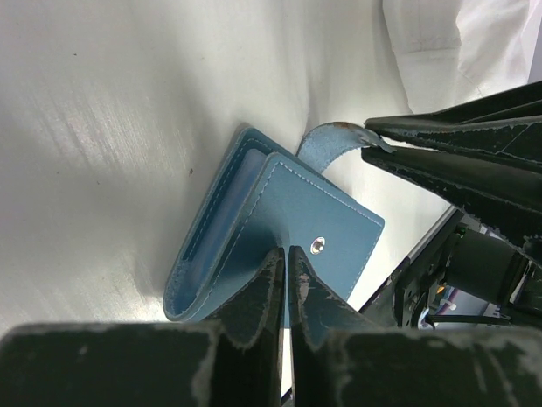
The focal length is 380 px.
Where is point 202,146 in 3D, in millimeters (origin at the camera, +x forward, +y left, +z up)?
(139, 25, 21)

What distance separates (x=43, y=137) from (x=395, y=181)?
220 mm

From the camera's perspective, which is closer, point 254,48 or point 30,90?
point 30,90

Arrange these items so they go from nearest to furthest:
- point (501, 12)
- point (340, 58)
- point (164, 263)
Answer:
point (164, 263) → point (340, 58) → point (501, 12)

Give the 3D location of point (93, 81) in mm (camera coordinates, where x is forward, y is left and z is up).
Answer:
(107, 49, 34)

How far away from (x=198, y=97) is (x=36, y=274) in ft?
0.243

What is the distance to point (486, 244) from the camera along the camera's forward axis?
35.3 centimetres

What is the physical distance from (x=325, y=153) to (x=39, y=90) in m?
0.117

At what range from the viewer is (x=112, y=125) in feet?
0.376

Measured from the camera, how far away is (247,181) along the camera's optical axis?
5.48 inches

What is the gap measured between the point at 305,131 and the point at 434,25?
0.277ft

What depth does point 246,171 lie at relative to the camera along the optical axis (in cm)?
14.1

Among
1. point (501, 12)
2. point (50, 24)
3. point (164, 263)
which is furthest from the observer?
point (501, 12)

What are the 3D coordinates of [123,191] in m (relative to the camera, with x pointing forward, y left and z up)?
(0.123, 0.047, 0.004)

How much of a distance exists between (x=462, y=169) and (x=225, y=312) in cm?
10.0

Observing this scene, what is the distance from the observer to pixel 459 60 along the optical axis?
196 mm

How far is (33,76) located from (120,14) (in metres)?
0.029

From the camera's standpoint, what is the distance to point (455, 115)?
0.501 feet

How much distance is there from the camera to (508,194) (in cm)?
11.6

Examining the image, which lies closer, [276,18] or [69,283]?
[69,283]

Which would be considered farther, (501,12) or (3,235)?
(501,12)

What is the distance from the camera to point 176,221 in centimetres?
14.1

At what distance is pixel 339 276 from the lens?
18.6 centimetres
